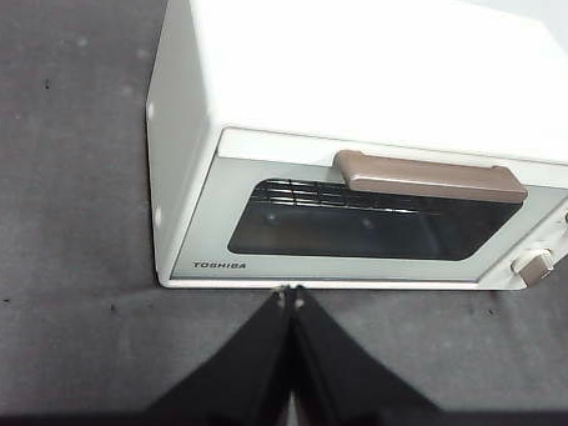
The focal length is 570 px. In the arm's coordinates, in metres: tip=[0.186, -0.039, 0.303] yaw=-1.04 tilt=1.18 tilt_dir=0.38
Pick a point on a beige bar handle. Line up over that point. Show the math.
Beige bar handle: at (365, 173)
Going straight down, the gripper lands: below the picture
Offset right in the picture ≈ 0.081 m
Offset up in the picture ≈ 0.177 m
Picture right, in the arm's axes = (cos(yaw), sin(yaw)) = (cos(-1.04), sin(-1.04)) = (0.506, -0.862)
Picture up, in the arm's axes = (-sin(yaw), cos(yaw)) = (0.862, 0.506)
Move = offset right * picture right + offset up * picture up = 0.081 * (0.506, -0.862) + 0.177 * (0.862, 0.506) = (0.194, 0.020) m
Goal = tip + move = (0.186, -0.039) + (0.194, 0.020) = (0.380, -0.019) m
Length of the move = sqrt(0.194^2 + 0.020^2) = 0.195 m
Lined up before the move (within 0.02 m)? 0.195 >= 0.02, so no
